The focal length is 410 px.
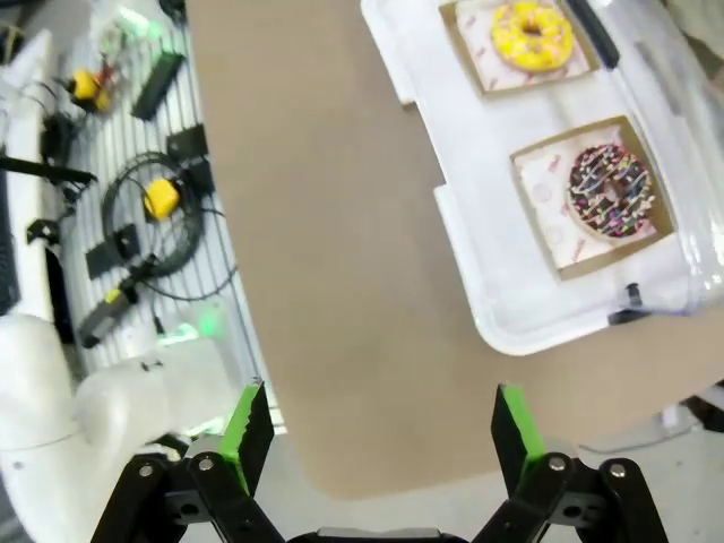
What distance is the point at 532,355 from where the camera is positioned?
1.286 feet

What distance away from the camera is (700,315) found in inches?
13.54

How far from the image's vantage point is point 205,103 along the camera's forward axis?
0.485 metres

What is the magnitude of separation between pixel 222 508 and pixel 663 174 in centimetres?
47.8

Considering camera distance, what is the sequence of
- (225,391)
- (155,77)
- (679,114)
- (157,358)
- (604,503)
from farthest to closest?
(155,77), (225,391), (157,358), (679,114), (604,503)

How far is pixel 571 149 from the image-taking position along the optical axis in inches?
14.61

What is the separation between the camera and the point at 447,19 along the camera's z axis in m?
0.390

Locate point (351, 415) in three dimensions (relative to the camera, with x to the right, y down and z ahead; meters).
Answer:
(-0.013, 0.148, 0.435)

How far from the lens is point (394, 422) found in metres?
0.425

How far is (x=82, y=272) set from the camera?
27.83 inches

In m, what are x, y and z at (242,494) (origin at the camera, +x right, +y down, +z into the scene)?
(-0.028, 0.049, 0.083)

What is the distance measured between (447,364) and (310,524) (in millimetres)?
1298

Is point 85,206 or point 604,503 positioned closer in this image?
point 604,503

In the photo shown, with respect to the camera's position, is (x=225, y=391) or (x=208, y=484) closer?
(x=208, y=484)

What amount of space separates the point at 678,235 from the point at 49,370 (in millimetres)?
659

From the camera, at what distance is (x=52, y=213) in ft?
2.408

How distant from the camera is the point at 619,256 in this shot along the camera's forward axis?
347 mm

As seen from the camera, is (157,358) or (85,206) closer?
(157,358)

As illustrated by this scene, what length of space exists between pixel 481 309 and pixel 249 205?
285mm

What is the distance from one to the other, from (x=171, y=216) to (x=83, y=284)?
10.88 inches

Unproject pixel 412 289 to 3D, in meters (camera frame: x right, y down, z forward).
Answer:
(0.051, 0.008, 0.421)

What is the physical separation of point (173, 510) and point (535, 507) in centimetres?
8.9

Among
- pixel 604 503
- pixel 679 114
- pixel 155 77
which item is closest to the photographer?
pixel 604 503
